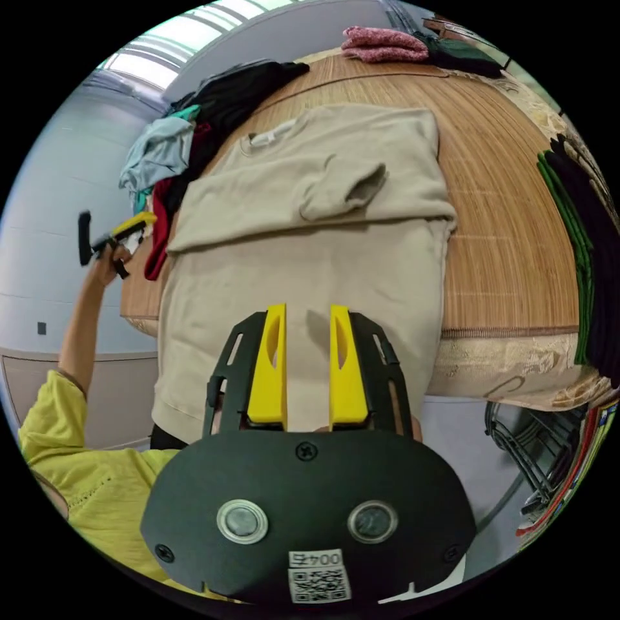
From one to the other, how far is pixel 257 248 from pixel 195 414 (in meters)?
0.417

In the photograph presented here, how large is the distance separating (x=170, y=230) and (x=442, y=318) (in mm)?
931

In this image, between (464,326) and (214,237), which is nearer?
(464,326)

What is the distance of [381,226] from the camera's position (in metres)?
0.224

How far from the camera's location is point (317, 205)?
223 millimetres

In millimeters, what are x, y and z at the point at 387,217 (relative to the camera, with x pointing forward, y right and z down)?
(210, 106, -130)

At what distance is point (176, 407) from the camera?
1.196 feet

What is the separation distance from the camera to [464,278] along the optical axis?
0.182 m

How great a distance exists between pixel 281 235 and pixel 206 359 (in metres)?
0.326

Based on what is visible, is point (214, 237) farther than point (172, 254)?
No

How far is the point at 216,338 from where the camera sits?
362 mm

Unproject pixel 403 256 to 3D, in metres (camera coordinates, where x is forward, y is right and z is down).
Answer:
(0.206, 0.122, -0.074)

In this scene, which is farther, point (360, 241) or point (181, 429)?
point (181, 429)

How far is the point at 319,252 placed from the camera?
267 mm

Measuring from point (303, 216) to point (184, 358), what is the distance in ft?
1.503

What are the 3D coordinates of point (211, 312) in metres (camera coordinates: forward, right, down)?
(0.371, -0.219, -0.005)

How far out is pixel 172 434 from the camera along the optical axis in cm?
33.5

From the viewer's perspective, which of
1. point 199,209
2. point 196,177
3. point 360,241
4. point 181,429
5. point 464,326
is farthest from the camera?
point 196,177

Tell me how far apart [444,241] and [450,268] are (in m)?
0.036

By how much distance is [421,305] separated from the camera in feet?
0.625

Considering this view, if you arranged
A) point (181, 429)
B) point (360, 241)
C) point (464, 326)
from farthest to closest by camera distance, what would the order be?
point (181, 429)
point (360, 241)
point (464, 326)

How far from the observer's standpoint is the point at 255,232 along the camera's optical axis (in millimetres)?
323

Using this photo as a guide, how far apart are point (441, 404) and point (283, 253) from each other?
34.2cm
